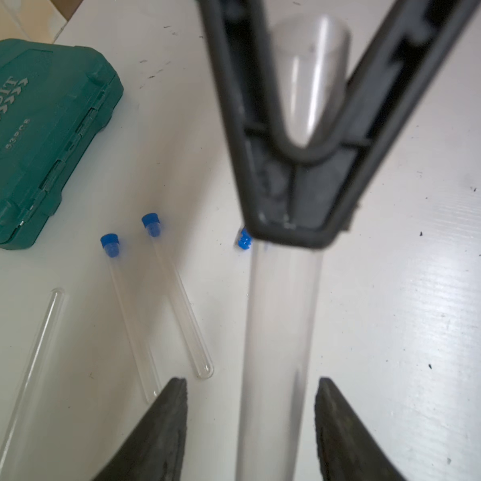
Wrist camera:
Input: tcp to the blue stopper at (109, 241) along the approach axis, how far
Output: Approximately 185 millimeters
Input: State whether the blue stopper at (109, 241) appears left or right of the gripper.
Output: Left
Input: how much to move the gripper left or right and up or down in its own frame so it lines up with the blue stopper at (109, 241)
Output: Left by 147 millimeters, down by 39 millimeters
